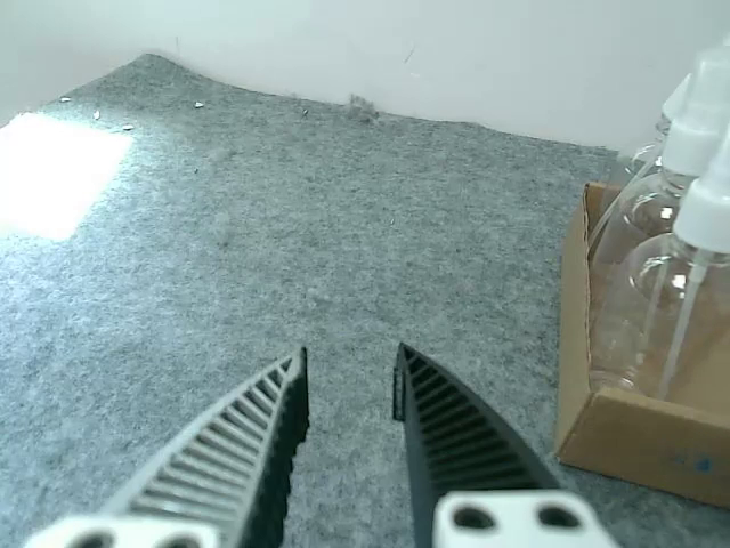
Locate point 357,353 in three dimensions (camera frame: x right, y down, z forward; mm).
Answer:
(-3, 42, 281)

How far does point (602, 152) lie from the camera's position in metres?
0.444

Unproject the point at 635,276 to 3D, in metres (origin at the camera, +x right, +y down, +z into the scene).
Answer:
(0.101, 0.000, 0.192)

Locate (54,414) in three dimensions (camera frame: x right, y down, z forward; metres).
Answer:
(-0.154, 0.069, 0.257)

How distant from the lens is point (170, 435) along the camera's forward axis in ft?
0.812

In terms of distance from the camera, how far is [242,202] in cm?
39.4

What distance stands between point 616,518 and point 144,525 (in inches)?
8.23

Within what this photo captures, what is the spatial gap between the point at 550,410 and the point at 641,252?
0.097 meters

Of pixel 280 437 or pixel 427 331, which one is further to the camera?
pixel 427 331

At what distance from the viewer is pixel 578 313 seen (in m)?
0.249

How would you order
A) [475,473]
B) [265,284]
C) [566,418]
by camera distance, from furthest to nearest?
[265,284]
[566,418]
[475,473]

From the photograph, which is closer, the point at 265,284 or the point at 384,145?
the point at 265,284

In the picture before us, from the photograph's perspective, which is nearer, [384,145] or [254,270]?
[254,270]

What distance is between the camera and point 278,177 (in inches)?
16.50

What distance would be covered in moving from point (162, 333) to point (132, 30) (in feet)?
1.417

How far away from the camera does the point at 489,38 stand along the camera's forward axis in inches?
16.86

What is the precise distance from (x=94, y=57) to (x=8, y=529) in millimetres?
572

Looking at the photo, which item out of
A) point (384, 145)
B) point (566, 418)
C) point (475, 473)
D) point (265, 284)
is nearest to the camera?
point (475, 473)

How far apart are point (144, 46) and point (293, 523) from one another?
0.554 metres

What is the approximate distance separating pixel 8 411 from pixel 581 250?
30.7 centimetres

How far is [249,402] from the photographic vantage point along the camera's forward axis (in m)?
0.104

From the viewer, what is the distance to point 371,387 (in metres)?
0.265

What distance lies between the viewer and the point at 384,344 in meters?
0.286
